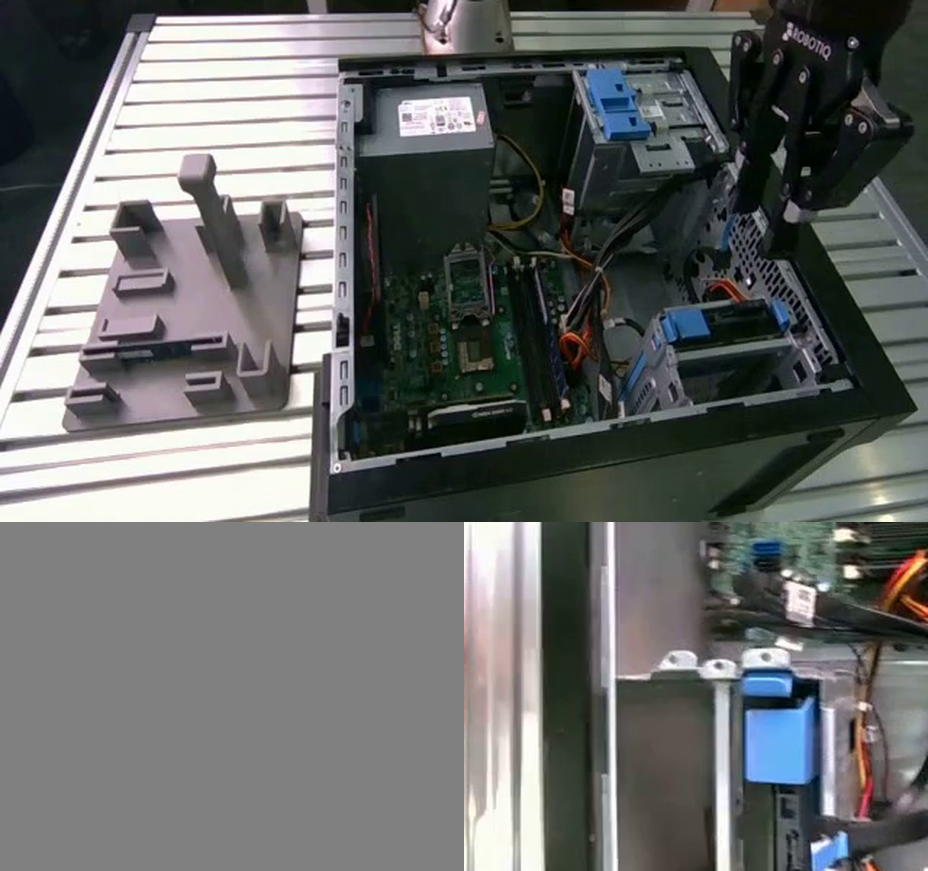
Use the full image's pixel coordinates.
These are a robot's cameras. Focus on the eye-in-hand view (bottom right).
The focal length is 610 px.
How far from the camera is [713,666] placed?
0.225 meters

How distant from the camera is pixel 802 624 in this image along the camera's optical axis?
0.950ft

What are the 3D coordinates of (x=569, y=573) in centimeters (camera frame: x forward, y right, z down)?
(22.8, -4.5, -4.5)

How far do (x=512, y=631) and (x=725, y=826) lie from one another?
0.914 ft

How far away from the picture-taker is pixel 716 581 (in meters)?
0.370

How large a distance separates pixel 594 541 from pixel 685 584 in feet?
0.389

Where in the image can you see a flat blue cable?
(833, 853)

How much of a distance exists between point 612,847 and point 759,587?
143 mm

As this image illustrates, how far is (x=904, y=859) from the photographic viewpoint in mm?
351

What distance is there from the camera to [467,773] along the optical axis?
472 millimetres

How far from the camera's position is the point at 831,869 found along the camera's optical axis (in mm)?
223

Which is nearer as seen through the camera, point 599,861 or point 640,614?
point 599,861

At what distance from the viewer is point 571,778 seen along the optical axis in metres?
0.230

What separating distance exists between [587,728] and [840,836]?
10.0cm

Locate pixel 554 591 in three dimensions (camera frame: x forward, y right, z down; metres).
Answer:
(0.230, -0.051, -0.038)

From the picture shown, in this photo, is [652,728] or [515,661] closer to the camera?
[652,728]

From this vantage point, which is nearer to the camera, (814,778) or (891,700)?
(814,778)

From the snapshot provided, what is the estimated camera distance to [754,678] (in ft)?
0.705
